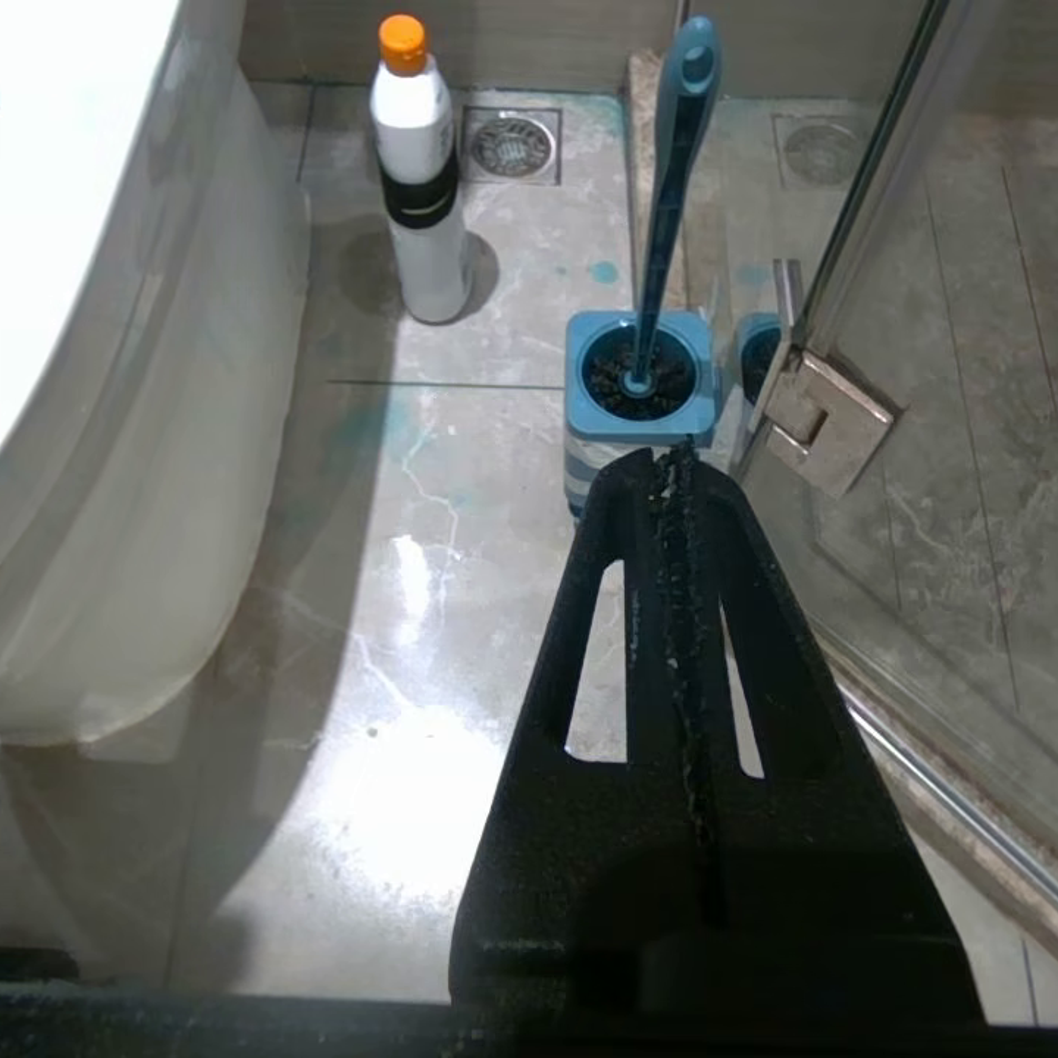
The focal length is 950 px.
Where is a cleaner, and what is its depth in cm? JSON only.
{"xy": [412, 108], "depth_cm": 64.0}
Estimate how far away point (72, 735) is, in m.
0.670
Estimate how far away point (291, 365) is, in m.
0.797
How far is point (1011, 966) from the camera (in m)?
0.630
